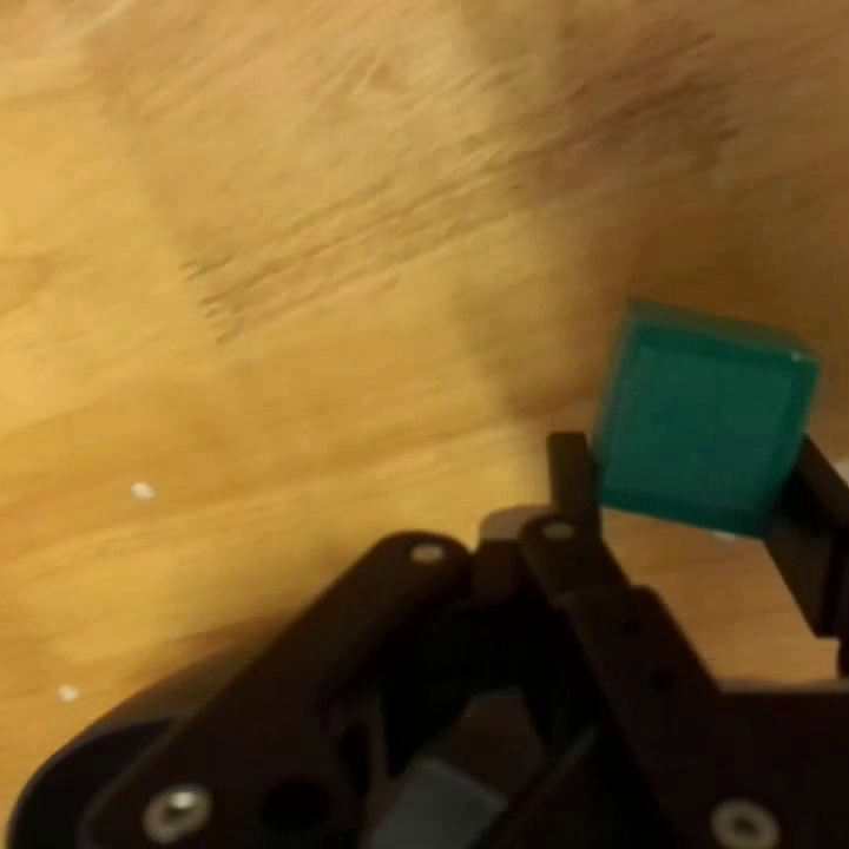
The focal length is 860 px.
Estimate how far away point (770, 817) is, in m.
0.069
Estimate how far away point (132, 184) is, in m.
0.213
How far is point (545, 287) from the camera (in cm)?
20.2
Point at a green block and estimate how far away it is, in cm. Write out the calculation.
Position in the image: (712, 375)
Opposite edges: (602, 397), (801, 443)
Apparent span = √((801 − 602)² + (443 − 397)²) = 204 px
Actual span ≈ 3.5 cm
Depth = focal length × actual span ÷ apparent span = 860 × 3.5 ÷ 204 = 14.8 cm
